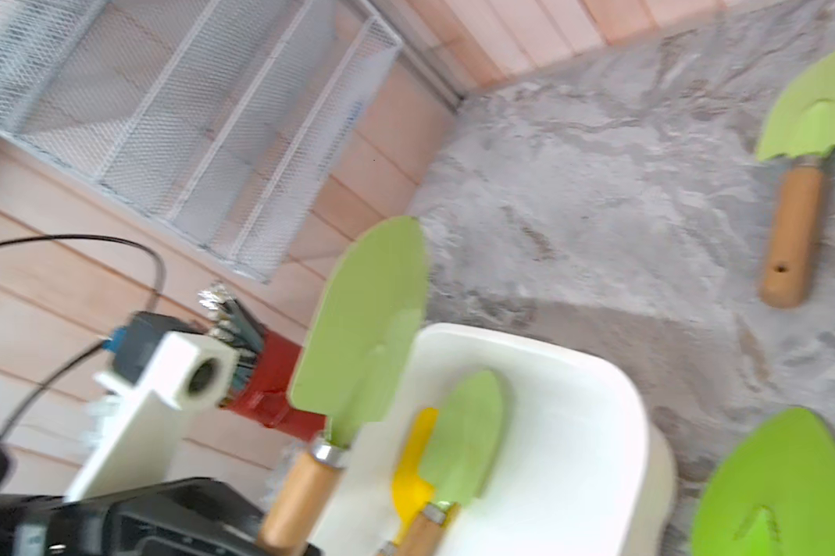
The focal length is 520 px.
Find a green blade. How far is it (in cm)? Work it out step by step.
Pixel: (370, 311)
Edge pixels: (328, 419), (408, 217)
Size in the image = √((408 - 328)² + (419 - 217)²) = 217 px
Actual size ≈ 9.5 cm
Distance = focal length · actual size / size in the image = 520 · 9.5 / 217 = 22.8 cm
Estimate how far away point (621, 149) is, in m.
0.476
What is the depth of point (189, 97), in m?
0.563
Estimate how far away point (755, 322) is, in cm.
31.7
